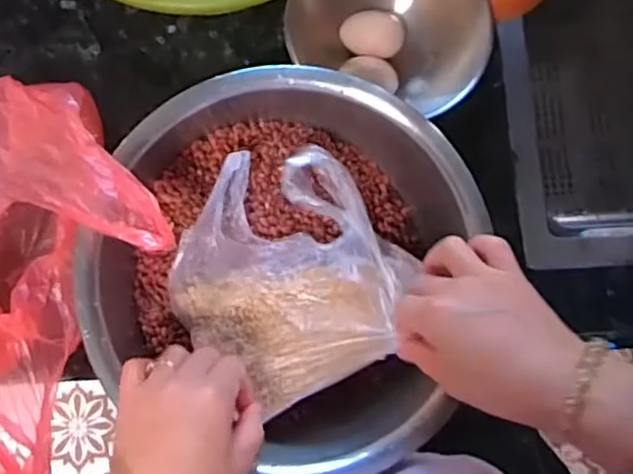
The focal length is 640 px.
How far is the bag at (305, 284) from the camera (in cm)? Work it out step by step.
Opposite edges: (228, 154), (386, 357)
True size ≈ 19.2 cm
Size in the image = sqrt((386 - 228)^2 + (357 - 154)^2) = 257 px
Distance = focal length * true size / size in the image = 640 * 19.2 / 257 = 47.8 cm
